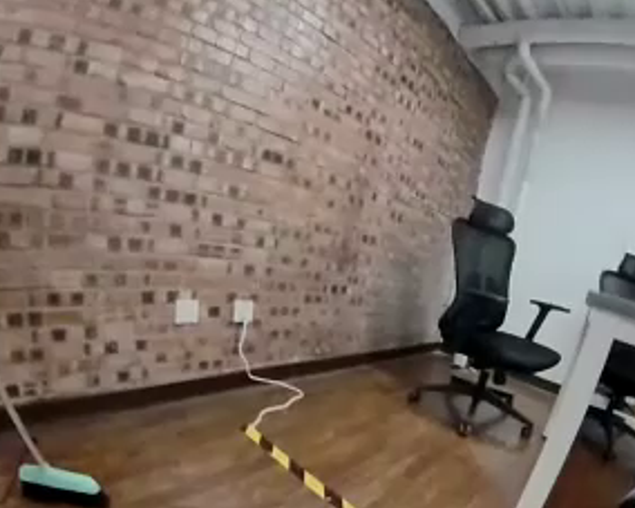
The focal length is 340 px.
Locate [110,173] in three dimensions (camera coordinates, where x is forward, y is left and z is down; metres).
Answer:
(1.067, 0.658, -0.284)

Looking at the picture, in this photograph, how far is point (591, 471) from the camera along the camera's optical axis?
3.141 feet

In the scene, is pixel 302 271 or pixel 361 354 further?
pixel 361 354

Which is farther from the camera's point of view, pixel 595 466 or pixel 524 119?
pixel 524 119

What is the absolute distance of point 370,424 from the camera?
1.286 m

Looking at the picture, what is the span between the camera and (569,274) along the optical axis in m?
2.071

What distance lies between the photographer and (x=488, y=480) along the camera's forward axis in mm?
922

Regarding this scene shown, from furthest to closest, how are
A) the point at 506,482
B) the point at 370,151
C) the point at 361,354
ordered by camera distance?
the point at 361,354, the point at 370,151, the point at 506,482

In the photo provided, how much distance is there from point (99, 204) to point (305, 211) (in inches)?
33.19

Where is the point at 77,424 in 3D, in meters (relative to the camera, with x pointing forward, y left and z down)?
(0.969, 0.859, 0.517)

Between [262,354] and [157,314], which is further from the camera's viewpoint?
[262,354]

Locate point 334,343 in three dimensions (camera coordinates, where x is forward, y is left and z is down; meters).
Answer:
(1.856, -0.089, 0.497)

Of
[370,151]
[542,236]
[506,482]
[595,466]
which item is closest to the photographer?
[506,482]

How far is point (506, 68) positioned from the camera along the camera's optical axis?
216.0 centimetres

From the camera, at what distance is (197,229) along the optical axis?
1.291m

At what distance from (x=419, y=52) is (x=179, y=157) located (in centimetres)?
154.5

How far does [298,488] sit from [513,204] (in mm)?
2357

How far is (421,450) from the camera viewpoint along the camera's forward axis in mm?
1100

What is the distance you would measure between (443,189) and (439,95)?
635 millimetres

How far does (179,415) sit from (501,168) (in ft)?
9.223

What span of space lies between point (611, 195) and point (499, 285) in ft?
4.096

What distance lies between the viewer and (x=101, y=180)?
3.448ft

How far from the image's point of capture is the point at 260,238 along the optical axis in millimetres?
1473
